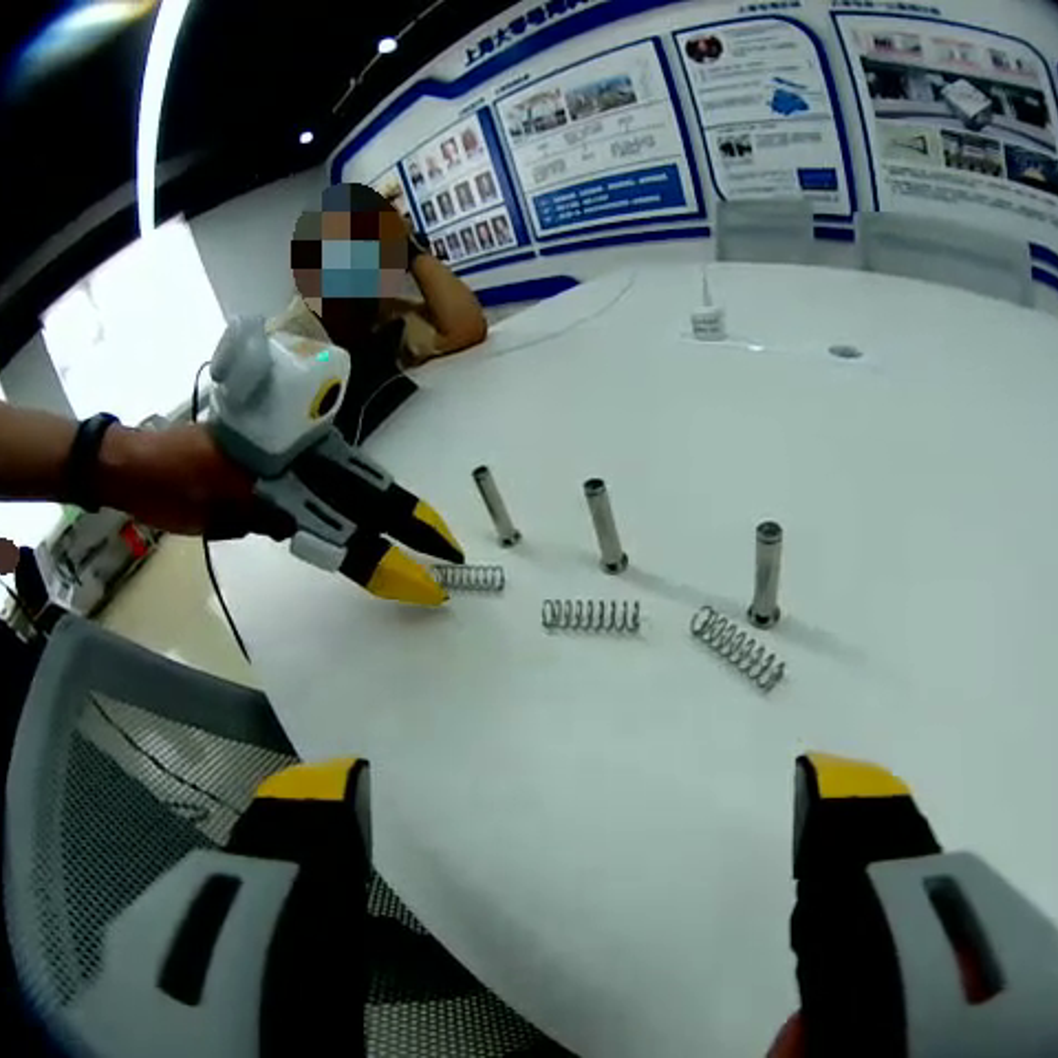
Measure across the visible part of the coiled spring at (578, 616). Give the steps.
Physical size ~ 5.1 cm
Endpoints: (543, 616), (638, 616)
Size in the image = 638 - 543 = 95 px
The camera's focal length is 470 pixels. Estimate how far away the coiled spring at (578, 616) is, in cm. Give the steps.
Depth = focal length * physical size / size in the image = 470 * 5.1 / 95 = 25.2 cm
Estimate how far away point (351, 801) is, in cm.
8.3
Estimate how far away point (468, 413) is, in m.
0.524
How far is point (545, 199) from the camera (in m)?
2.230
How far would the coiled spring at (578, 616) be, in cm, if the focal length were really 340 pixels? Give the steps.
Depth = focal length * physical size / size in the image = 340 * 5.1 / 95 = 18.3 cm
